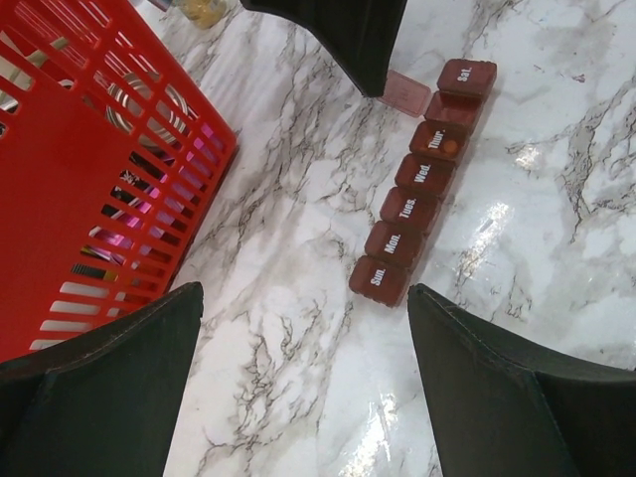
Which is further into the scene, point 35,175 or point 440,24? point 440,24
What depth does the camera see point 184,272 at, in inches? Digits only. 15
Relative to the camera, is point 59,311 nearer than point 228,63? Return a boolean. True
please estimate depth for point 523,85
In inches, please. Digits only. 12
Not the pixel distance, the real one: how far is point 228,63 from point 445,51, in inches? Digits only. 10
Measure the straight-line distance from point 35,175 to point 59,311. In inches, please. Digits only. 4
